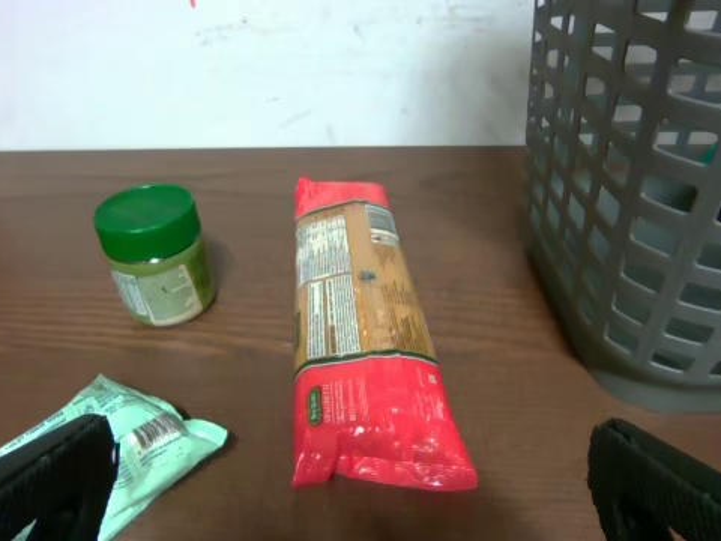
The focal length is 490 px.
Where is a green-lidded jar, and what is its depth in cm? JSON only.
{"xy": [144, 220], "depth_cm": 31.6}
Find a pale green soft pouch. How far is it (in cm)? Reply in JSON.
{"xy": [164, 442], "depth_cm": 24.0}
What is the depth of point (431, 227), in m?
0.455
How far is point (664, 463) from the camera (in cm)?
7.2
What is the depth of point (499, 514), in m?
0.238
